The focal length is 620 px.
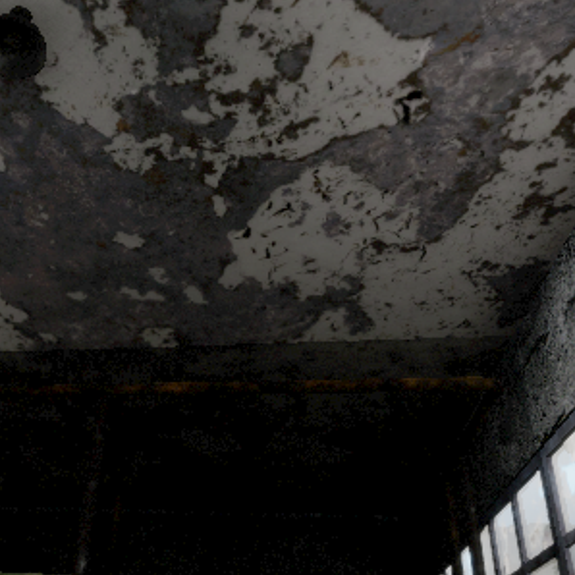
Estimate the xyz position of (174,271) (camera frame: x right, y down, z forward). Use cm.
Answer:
(-155, -19, 833)

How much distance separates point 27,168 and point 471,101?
14.9ft

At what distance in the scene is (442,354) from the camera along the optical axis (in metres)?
10.2

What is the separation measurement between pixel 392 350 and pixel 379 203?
320 centimetres

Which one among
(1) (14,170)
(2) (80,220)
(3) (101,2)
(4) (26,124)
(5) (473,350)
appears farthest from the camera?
(5) (473,350)

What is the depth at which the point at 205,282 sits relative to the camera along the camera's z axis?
855 cm

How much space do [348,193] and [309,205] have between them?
436 millimetres

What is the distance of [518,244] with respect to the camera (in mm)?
8184

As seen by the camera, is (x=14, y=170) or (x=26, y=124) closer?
(x=26, y=124)

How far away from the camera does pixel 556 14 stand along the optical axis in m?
5.99

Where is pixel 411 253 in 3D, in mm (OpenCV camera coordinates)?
(1445, -328, 8248)

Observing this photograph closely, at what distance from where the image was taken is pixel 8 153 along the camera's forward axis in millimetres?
6663

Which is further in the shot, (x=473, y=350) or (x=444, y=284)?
(x=473, y=350)

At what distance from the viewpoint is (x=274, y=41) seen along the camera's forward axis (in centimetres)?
595

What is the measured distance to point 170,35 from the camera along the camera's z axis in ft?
19.1

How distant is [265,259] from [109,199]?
213 cm

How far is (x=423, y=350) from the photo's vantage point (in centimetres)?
1005

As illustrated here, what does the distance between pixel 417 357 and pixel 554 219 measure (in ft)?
10.3

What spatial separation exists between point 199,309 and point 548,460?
5038 mm

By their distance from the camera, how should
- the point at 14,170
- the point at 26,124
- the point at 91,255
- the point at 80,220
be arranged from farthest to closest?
the point at 91,255 → the point at 80,220 → the point at 14,170 → the point at 26,124

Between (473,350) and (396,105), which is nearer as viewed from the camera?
(396,105)

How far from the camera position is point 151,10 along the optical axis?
222 inches

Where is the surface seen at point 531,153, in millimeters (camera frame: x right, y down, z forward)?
(2329, -1229, 7107)
